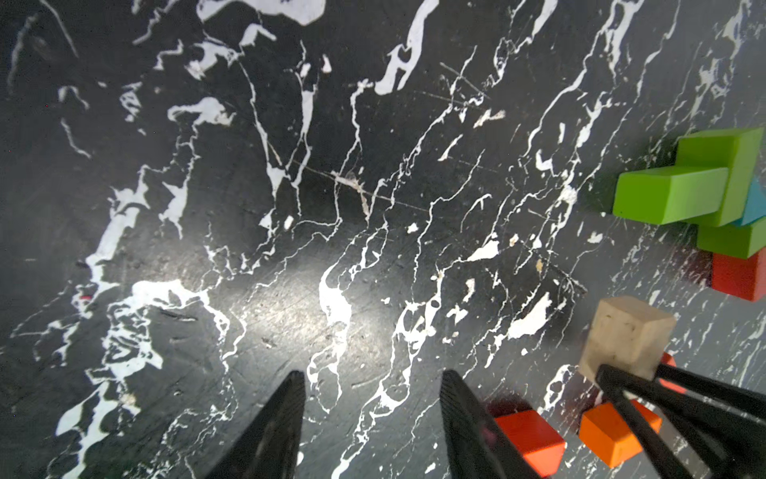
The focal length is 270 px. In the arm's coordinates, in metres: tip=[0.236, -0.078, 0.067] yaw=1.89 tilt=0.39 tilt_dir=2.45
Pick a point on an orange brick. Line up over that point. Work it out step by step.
Orange brick: at (530, 433)
Spot straight below the gripper: (341, 306)
Offset right in the image ~ 0.139 m
Offset up in the image ~ -0.117 m
Image right, in the arm's axes = (cos(yaw), sin(yaw)) = (cos(1.89), sin(1.89)) = (-0.314, 0.949)
Image up, in the arm's axes = (-sin(yaw), cos(yaw)) = (-0.949, -0.314)
Move = offset right * image right + offset up * image up = 0.139 * (-0.314, 0.949) + (-0.117) * (-0.949, -0.314) = (0.067, 0.169) m
New position = tip + move = (0.236, -0.078) + (0.067, 0.169) = (0.303, 0.091) m
Length of the move = sqrt(0.067**2 + 0.169**2) = 0.182 m
Lined up already (within 0.02 m)? 0.182 >= 0.02, so no
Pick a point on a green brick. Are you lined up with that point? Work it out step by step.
Green brick: at (671, 193)
Spot straight below the gripper: (341, 306)
Offset right in the image ~ 0.202 m
Offset up in the image ~ 0.053 m
Image right, in the arm's axes = (cos(yaw), sin(yaw)) = (cos(1.89), sin(1.89)) = (-0.314, 0.949)
Image up, in the arm's axes = (-sin(yaw), cos(yaw)) = (-0.949, -0.314)
Move = offset right * image right + offset up * image up = 0.202 * (-0.314, 0.949) + 0.053 * (-0.949, -0.314) = (-0.114, 0.175) m
New position = tip + move = (0.236, -0.078) + (-0.114, 0.175) = (0.122, 0.097) m
Length of the move = sqrt((-0.114)**2 + 0.175**2) = 0.209 m
Lined up (within 0.02 m)? 0.209 >= 0.02, so no
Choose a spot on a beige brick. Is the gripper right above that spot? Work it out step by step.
Beige brick: at (631, 328)
Spot straight below the gripper: (341, 306)
Offset right in the image ~ 0.177 m
Offset up in the image ~ -0.025 m
Image right, in the arm's axes = (cos(yaw), sin(yaw)) = (cos(1.89), sin(1.89)) = (-0.314, 0.949)
Image up, in the arm's axes = (-sin(yaw), cos(yaw)) = (-0.949, -0.314)
Move = offset right * image right + offset up * image up = 0.177 * (-0.314, 0.949) + (-0.025) * (-0.949, -0.314) = (-0.032, 0.176) m
New position = tip + move = (0.236, -0.078) + (-0.032, 0.176) = (0.204, 0.098) m
Length of the move = sqrt((-0.032)**2 + 0.176**2) = 0.179 m
Lined up (within 0.02 m)? 0.179 >= 0.02, so no
